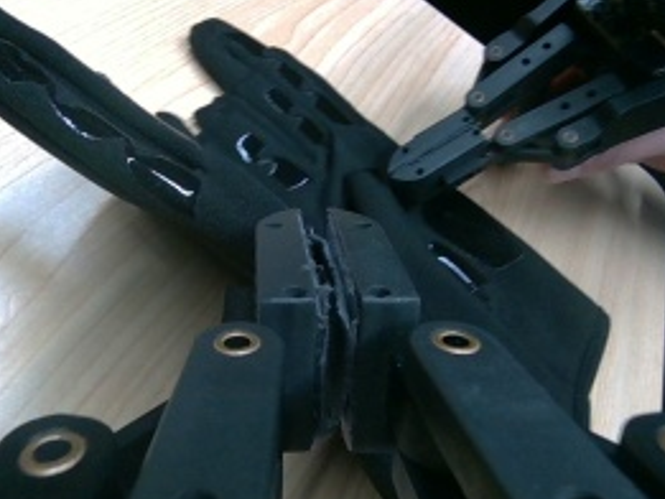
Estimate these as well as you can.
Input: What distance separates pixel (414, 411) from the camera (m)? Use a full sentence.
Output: From the viewpoint of this photo, pixel (414, 411) is 0.078 metres away.
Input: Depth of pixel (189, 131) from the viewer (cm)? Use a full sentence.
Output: The camera is separated from pixel (189, 131) by 21.6 centimetres.
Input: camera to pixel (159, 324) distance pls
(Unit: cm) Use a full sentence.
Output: Pixel (159, 324) is at a depth of 16.7 centimetres.
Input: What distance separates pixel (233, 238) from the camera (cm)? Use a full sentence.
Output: Along the camera's viewing axis, pixel (233, 238) is 15.7 centimetres out.
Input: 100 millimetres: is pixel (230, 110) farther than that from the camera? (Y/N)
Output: Y
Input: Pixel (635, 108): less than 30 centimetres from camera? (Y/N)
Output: Y
